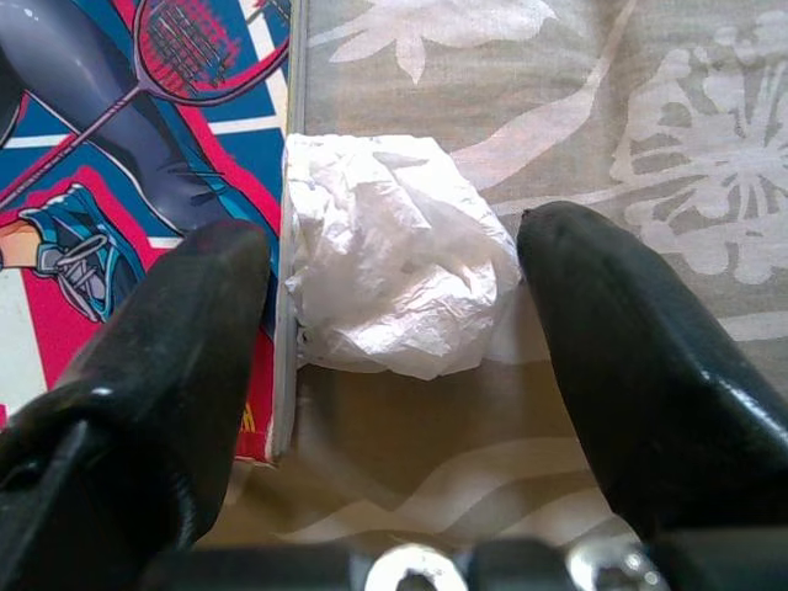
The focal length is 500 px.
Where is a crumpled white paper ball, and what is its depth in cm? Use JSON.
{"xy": [395, 253], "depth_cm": 9.0}
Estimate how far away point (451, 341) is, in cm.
9.1
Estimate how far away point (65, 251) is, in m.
0.11
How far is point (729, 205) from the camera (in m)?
0.10
